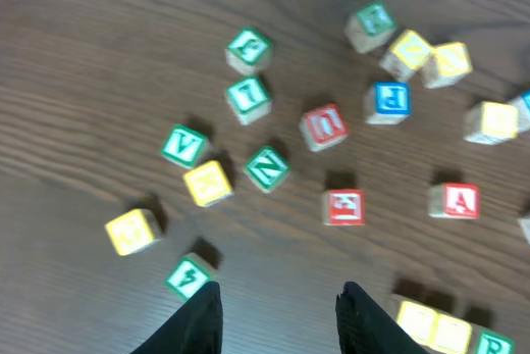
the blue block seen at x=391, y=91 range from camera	300 millimetres
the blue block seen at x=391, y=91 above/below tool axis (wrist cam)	up 16 millimetres
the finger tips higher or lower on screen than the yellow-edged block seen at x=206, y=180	lower
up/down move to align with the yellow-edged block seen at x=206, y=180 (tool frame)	down 49 millimetres
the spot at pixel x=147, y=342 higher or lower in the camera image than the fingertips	lower
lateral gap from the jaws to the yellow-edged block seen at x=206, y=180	left 60 millimetres
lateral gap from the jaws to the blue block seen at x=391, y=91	right 104 millimetres
